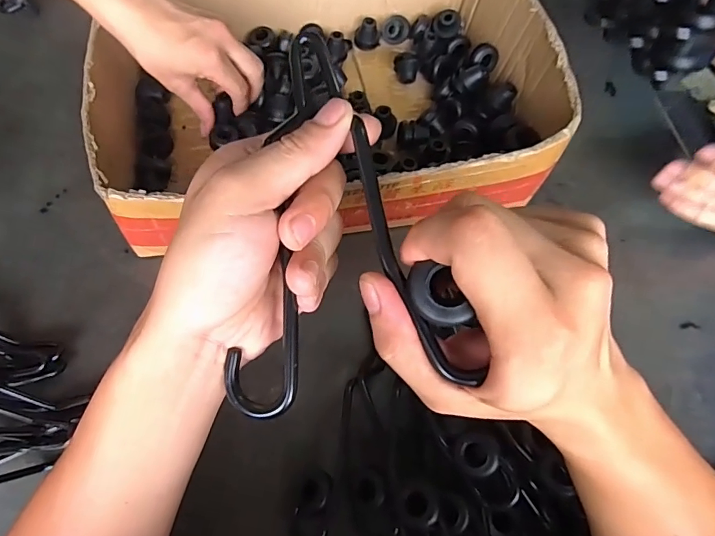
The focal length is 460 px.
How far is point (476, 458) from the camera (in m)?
0.318
